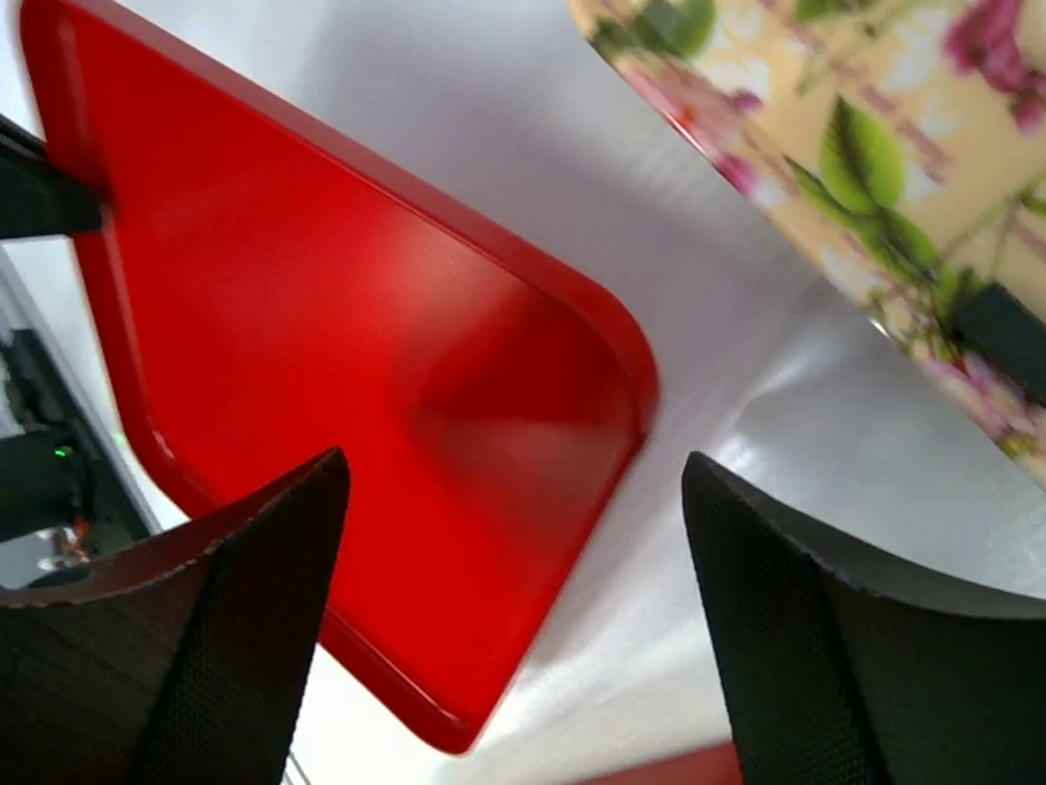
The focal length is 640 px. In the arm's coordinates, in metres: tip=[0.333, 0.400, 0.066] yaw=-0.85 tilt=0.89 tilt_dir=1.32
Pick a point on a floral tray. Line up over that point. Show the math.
Floral tray: pixel (880, 123)
Going straight down, the gripper lands at: (522, 465)
Offset right in the picture ≈ 0.066 m
Offset up in the picture ≈ 0.077 m
Picture right, in the arm's axes = (cos(yaw), sin(yaw)) = (cos(-0.85), sin(-0.85)) = (0.660, -0.751)
Picture up, in the arm's axes = (-sin(yaw), cos(yaw)) = (0.751, 0.660)
Move = offset right × picture right + offset up × picture up = 0.066 × (0.660, -0.751) + 0.077 × (0.751, 0.660) = (0.101, 0.001) m
Target = tip + move = (0.333, 0.400) + (0.101, 0.001) = (0.434, 0.401) m
Distance to move = √(0.101² + 0.001²) = 0.101 m
Already lined up (within 0.02 m)? 0.101 ≥ 0.02, so no
